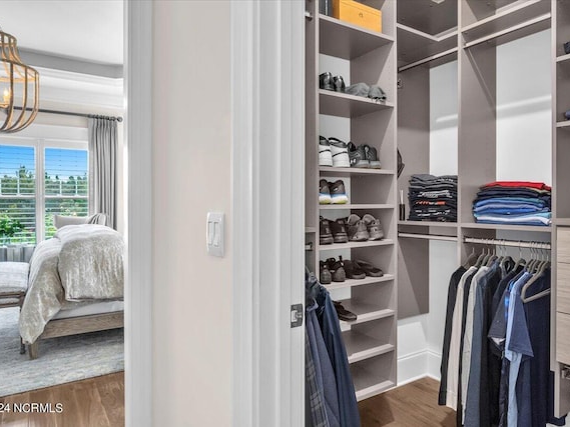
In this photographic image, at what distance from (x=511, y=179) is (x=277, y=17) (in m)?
1.95

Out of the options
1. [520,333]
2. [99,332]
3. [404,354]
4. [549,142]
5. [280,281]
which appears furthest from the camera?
[99,332]

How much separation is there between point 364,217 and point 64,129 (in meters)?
5.18

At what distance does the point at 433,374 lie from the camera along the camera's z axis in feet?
9.40

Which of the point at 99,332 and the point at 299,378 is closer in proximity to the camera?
the point at 299,378

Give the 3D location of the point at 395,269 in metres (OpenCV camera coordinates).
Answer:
(0.61, 0.31, 2.32)

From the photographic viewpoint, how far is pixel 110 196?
6.21 metres

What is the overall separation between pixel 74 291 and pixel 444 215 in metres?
2.68

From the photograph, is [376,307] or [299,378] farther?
[376,307]

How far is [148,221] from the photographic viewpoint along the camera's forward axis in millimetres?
1486

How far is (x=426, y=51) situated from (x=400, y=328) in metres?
1.80

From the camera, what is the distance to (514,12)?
202 centimetres

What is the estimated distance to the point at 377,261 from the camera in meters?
2.41

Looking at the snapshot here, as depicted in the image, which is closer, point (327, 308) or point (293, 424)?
point (293, 424)

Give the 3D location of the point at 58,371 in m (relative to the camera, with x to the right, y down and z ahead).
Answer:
(-1.57, 1.10, 2.96)

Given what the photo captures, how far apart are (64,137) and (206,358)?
585cm

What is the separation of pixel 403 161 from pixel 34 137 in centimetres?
526

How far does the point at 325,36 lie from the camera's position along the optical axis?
2228mm

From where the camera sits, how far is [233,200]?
0.91m

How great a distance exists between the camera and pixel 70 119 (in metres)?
5.96

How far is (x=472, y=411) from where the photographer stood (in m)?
1.86

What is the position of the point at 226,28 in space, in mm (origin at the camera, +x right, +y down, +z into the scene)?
(-134, -428, 976)

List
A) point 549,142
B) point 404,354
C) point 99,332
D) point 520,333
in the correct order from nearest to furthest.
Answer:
1. point 520,333
2. point 549,142
3. point 404,354
4. point 99,332
